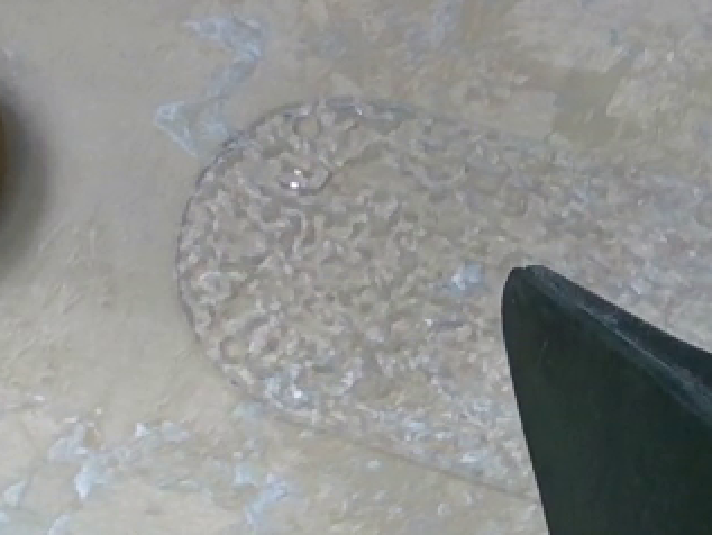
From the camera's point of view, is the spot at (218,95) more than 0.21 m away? yep
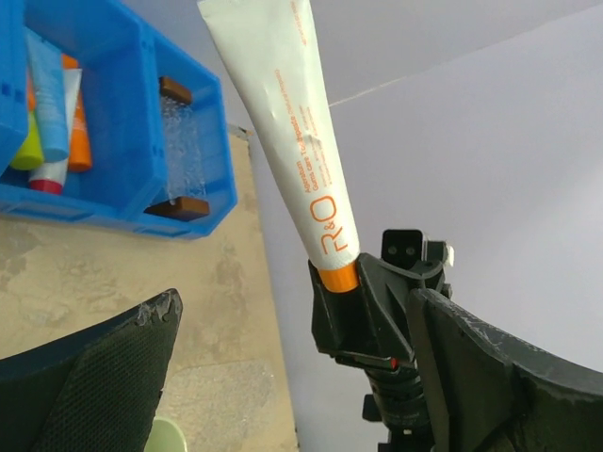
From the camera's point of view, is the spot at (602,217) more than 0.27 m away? yep
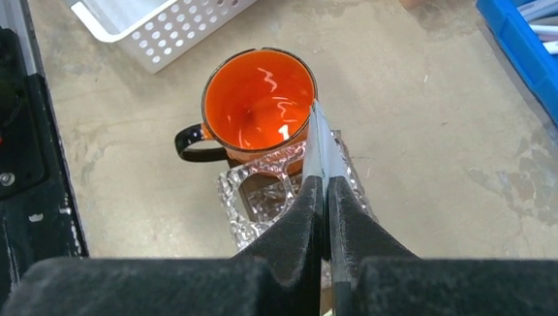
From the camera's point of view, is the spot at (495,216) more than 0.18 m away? yep
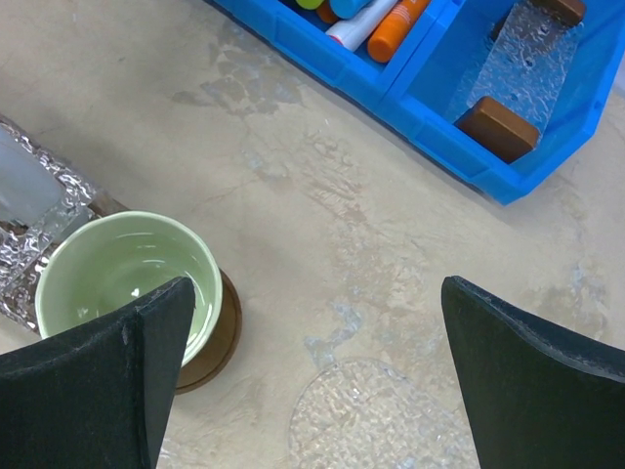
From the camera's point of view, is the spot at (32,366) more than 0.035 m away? yep
